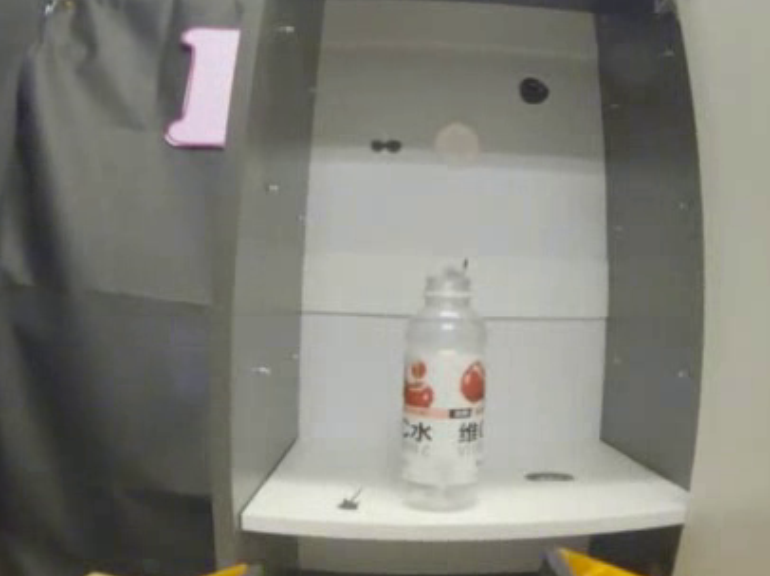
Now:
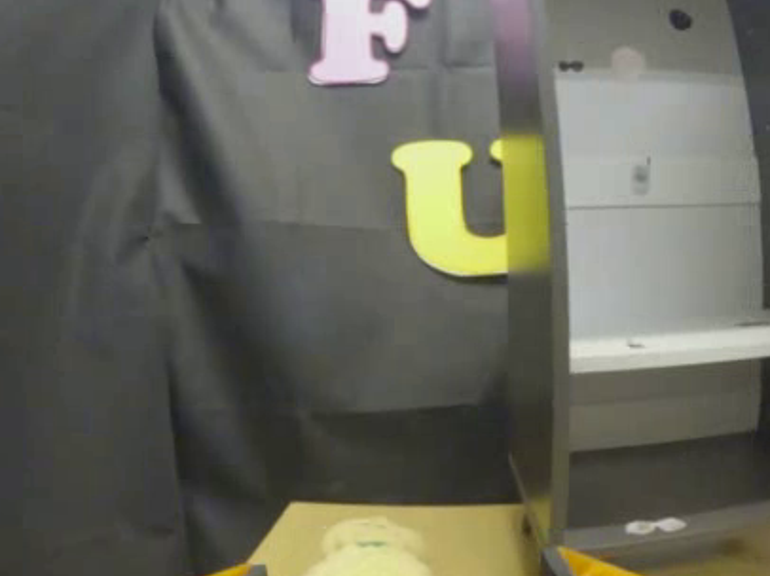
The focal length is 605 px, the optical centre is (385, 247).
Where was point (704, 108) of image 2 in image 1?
[547, 200]
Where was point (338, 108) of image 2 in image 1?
[187, 172]
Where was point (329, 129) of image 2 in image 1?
[174, 194]
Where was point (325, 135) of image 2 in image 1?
[169, 200]
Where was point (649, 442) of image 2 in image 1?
out of view
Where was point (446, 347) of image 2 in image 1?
hidden
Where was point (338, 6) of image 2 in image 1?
[207, 61]
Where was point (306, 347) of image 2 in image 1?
[121, 423]
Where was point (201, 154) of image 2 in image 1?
[45, 211]
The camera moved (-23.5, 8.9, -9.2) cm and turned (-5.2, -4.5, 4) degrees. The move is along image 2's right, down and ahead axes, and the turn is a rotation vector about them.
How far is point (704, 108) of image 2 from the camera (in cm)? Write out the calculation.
Match in image 1: (547, 200)
Lens distortion: too large to triangulate
Estimated depth ~ 82.1 cm
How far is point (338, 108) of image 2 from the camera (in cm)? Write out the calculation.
Match in image 1: (187, 172)
Lens distortion: too large to triangulate
Estimated depth ~ 135.4 cm
